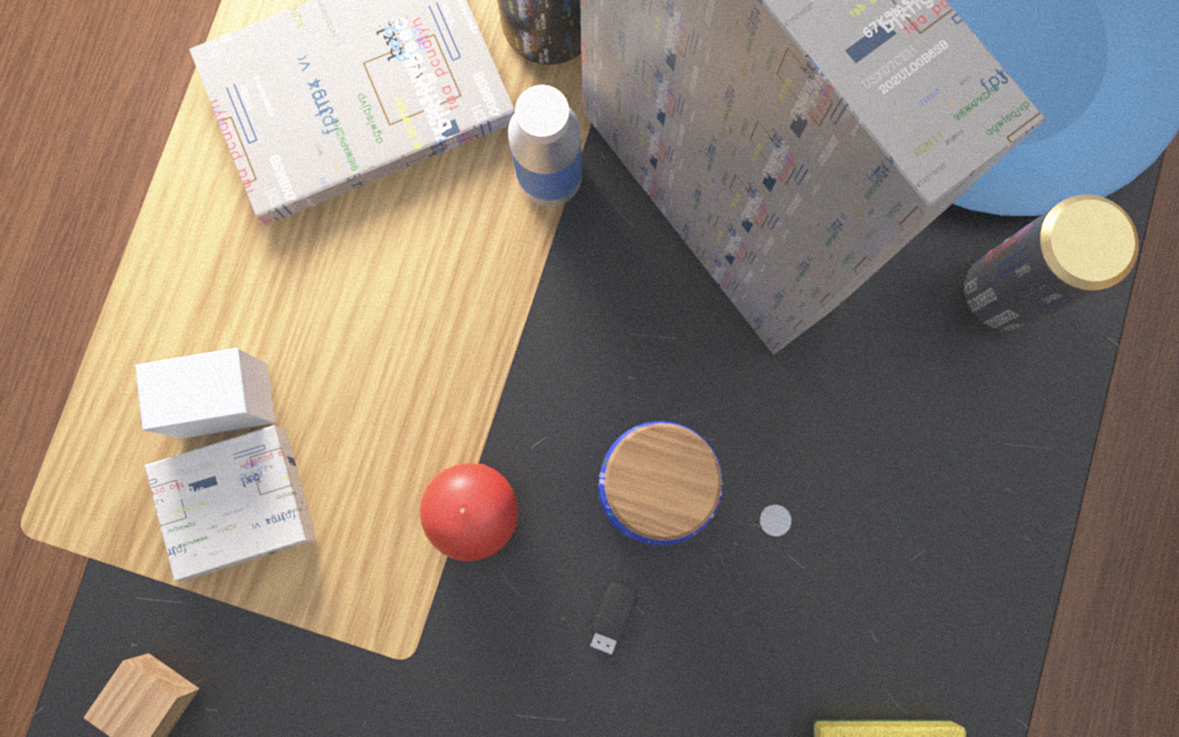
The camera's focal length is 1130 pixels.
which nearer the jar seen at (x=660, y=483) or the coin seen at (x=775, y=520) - the jar
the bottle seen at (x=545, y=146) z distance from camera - 65.2 cm
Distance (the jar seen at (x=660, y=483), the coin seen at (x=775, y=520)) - 13.2 cm
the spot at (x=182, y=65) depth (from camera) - 147.6 cm
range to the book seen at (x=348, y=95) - 73.8 cm
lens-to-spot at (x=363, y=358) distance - 73.5 cm
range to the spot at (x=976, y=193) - 73.1 cm
